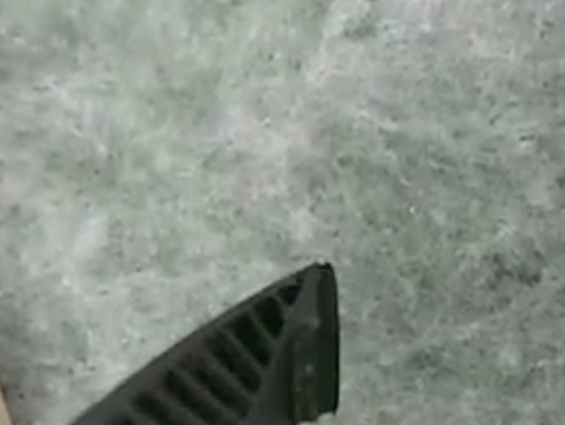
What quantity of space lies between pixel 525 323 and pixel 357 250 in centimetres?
2.9

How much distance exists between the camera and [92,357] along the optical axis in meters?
0.154

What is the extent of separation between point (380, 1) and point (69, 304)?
67 mm

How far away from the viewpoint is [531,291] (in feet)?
0.497

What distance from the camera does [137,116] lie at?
0.500 ft

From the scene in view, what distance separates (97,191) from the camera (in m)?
0.153

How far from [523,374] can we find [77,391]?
69 millimetres

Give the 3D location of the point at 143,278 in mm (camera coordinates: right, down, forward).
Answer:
(-21, 10, 153)

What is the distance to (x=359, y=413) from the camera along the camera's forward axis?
0.153 meters

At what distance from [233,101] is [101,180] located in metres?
0.024

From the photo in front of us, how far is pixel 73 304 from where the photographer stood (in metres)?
0.154

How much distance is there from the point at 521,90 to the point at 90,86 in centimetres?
6.8

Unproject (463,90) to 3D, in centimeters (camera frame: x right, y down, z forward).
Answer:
(2.9, -1.9, 15.0)

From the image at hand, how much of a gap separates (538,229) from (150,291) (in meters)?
0.061

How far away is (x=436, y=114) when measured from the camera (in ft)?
0.494

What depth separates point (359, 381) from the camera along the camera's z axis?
15.3 centimetres

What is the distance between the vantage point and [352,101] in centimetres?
15.1

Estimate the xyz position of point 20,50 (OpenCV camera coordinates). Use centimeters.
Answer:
(-4.0, -2.5, 15.3)
